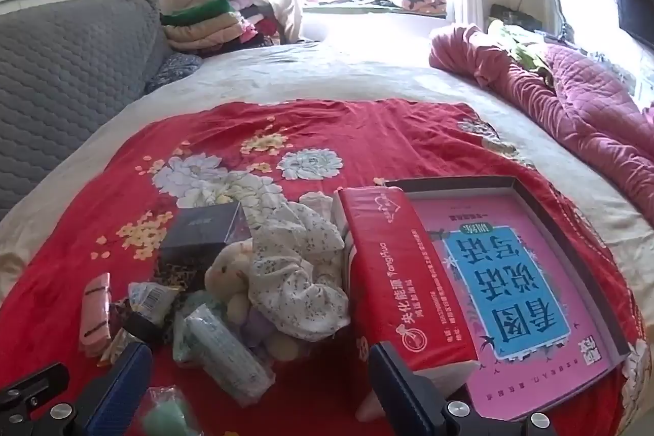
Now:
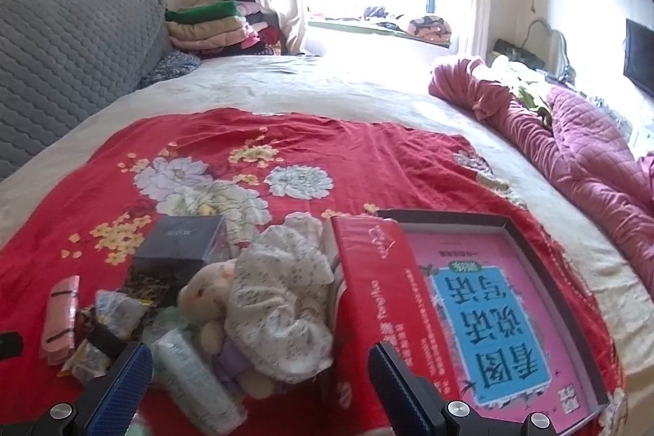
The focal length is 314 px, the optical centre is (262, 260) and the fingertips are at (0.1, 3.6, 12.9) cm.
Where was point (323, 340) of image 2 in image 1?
[339, 301]
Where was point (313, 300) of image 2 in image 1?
[328, 267]
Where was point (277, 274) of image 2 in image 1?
[291, 245]
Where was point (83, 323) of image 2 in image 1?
[118, 314]
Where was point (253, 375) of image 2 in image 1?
[278, 338]
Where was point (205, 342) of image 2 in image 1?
[232, 314]
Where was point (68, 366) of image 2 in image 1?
[107, 356]
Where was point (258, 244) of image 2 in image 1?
[272, 220]
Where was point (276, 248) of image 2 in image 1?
[288, 221]
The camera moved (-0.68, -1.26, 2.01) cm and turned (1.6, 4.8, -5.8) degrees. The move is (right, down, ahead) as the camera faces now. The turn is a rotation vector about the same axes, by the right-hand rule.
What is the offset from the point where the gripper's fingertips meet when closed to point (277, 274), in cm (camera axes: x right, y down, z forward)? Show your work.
Match in image 1: (291, 245)
Lens distortion: small
Without the rotation = (291, 245) rotated by (-1.6, -4.8, 5.8) degrees = (266, 255)
Disparity in y = 255 - 274 = -19 px
Pixels from centre = 255 - 260 = -5 px
Depth = (focal length * move down - pixels from centre * move ahead) / disparity = (314 * (-1.26) - (-5) * 2.01) / (-19) = (-395.64 - (-10.05)) / (-19) = -385.59 / (-19) = 20.3 cm
Right of the camera = (x - centre x) * depth / focal length = (277 - 262) * 20.3 / 314 = 1.0 cm
Down from the camera = (y - centre y) * depth / focal length = (274 - 260) * 20.3 / 314 = 0.9 cm
From the fingertips = (right, down, depth) - fingertips = (1.0, 0.9, 20.3) - (0.1, 3.6, 12.9) = (0.9, -2.7, 7.4) cm
Between the fingers? no
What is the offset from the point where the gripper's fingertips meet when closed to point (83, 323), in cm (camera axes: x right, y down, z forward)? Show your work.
Match in image 1: (118, 314)
Lens distortion: too large to triangulate
Depth by eye ≈ 26.5 cm
Right of the camera ≈ -17.4 cm
Down from the camera ≈ 6.1 cm
From the fingertips = (right, down, depth) - fingertips = (-17.4, 6.1, 26.5) - (0.1, 3.6, 12.9) = (-17.5, 2.5, 13.6) cm
Between the fingers? no
